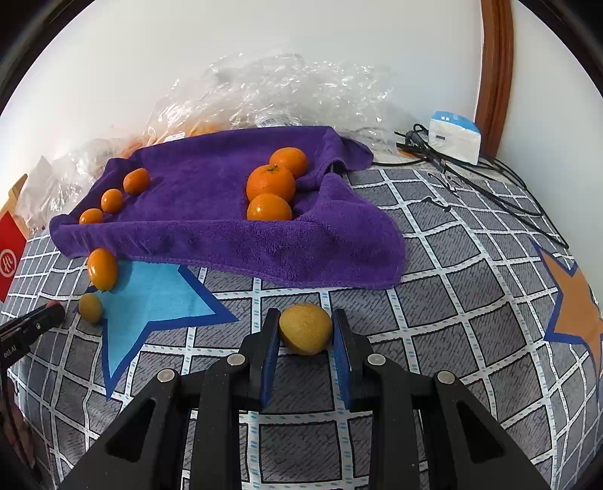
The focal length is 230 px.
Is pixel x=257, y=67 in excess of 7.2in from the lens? yes
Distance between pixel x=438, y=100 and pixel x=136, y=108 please 25.9in
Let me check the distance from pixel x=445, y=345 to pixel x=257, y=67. 18.4in
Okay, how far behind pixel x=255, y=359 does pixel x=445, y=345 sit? 1.2in
